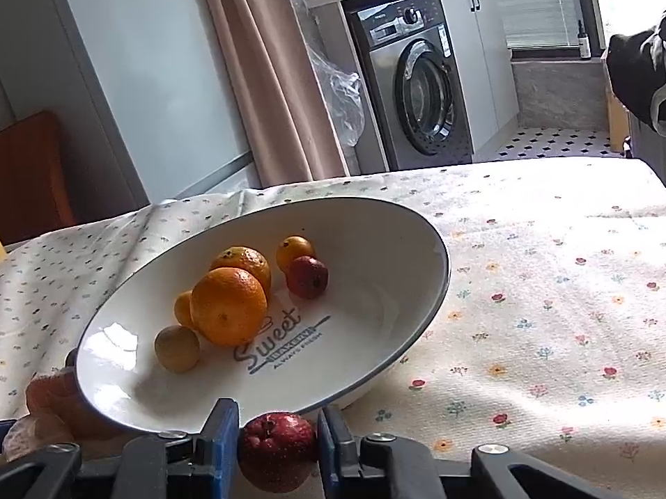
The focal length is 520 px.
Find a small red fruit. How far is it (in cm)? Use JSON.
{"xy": [306, 277], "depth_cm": 29.9}
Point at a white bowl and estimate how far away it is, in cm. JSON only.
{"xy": [314, 352], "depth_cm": 26.5}
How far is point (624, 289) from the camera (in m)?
0.23
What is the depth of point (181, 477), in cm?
9.1
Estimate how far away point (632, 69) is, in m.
0.80
